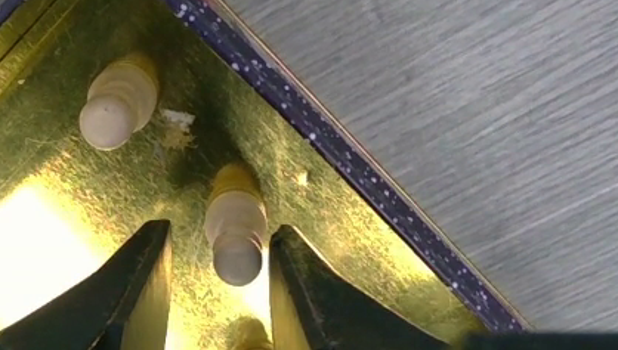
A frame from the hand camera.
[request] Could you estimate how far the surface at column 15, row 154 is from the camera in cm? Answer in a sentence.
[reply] That's 15.4cm.
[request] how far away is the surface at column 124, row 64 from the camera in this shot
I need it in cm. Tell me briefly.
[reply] Approximately 14.6cm.
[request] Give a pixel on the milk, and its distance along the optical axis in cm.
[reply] I can't spot any milk.
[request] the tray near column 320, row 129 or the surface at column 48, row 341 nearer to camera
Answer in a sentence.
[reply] The surface at column 48, row 341 is closer.
